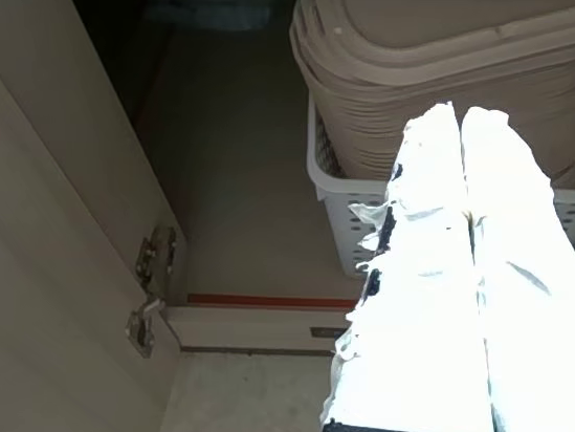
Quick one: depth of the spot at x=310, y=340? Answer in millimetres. 691
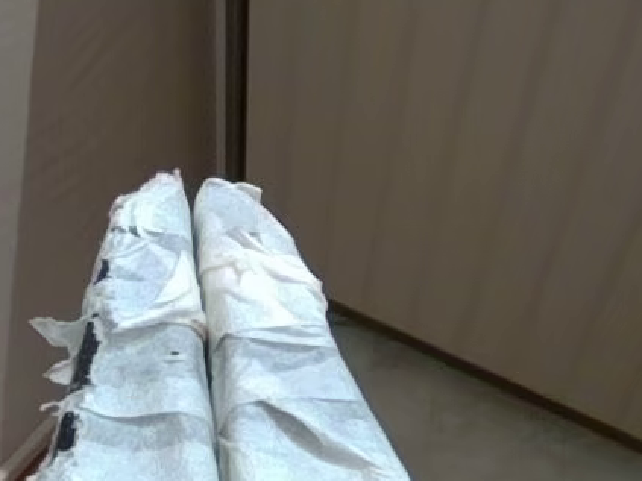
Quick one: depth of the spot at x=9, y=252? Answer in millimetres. 700
